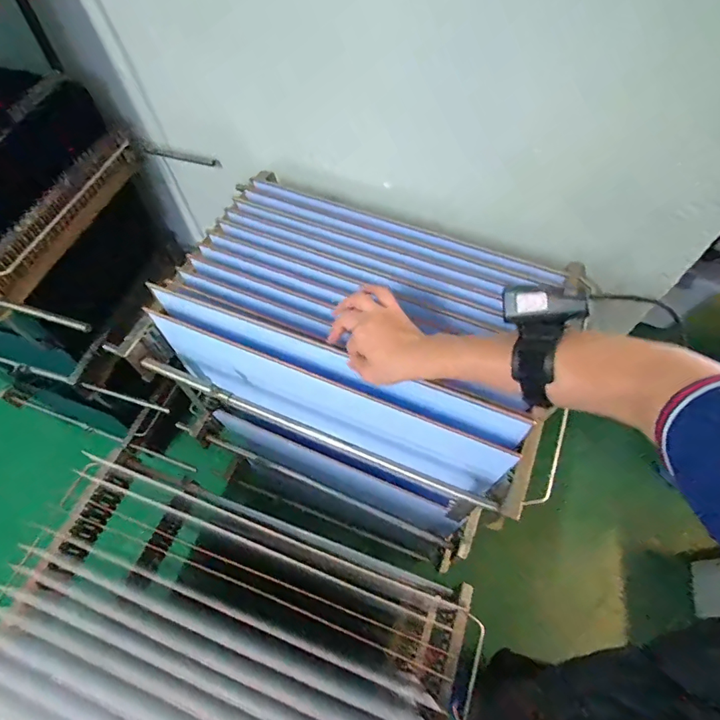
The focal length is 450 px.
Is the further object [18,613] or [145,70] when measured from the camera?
[145,70]

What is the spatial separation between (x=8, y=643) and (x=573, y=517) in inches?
49.64

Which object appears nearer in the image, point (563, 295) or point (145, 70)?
point (563, 295)

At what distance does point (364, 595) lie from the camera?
0.715 meters

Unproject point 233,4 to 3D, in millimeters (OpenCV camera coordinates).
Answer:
(-184, -517, 650)

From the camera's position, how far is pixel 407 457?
26.28 inches

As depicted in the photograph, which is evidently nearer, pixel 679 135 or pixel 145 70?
pixel 679 135

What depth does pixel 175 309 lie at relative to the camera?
0.621m

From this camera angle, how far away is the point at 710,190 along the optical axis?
60.9 cm

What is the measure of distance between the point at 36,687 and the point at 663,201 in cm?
109.4

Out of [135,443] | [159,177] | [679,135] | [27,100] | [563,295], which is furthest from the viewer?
[135,443]

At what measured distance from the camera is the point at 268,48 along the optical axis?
0.695 meters

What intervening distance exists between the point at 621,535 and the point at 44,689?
1272mm

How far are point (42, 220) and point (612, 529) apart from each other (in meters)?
1.470

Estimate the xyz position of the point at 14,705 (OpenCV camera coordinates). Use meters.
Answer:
(-0.431, 0.431, 0.558)

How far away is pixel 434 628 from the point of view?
680 millimetres

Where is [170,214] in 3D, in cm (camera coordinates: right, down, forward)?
(-46.1, -35.3, 108.8)

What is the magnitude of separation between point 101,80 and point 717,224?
1016 mm

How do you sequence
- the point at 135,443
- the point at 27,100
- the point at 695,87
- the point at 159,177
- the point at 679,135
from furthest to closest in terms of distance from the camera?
the point at 135,443
the point at 159,177
the point at 27,100
the point at 679,135
the point at 695,87

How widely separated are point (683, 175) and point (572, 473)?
0.874 metres

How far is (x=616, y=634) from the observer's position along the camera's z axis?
117.8 cm

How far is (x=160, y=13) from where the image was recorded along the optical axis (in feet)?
2.232

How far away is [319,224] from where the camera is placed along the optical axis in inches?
27.60
